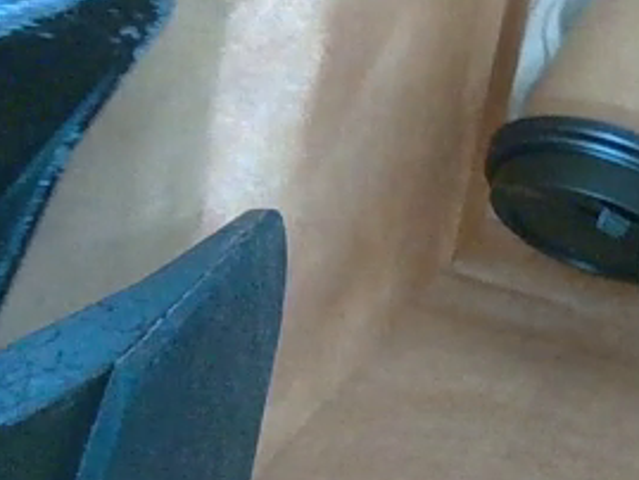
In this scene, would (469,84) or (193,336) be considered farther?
(469,84)

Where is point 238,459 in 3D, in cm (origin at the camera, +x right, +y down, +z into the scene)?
(-1.0, 2.9, 13.3)

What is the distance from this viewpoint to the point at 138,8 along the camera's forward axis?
0.485 ft

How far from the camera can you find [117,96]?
0.539 feet

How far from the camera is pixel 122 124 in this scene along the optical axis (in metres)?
0.168

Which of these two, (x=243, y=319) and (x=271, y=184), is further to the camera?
(x=271, y=184)

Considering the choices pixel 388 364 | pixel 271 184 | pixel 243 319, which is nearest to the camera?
pixel 243 319

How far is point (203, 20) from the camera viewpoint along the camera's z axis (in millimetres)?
172

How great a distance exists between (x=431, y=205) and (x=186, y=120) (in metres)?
0.177

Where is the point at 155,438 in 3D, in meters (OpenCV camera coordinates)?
(-0.015, 0.019, 0.098)

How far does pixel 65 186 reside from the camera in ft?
0.530

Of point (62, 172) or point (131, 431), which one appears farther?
point (62, 172)

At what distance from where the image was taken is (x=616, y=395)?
313mm

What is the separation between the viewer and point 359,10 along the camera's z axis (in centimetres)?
23.4

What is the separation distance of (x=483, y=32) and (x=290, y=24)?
15.3cm

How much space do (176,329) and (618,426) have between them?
0.742 feet

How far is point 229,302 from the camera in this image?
124 millimetres

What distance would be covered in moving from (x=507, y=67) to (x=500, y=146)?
2.68 inches

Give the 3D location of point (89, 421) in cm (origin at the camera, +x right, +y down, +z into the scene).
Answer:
(-1.8, 1.4, 8.3)

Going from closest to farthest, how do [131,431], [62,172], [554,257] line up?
[131,431] < [62,172] < [554,257]

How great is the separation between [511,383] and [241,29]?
0.569ft

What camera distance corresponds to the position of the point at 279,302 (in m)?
0.156

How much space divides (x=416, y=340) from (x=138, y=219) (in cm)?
16.9
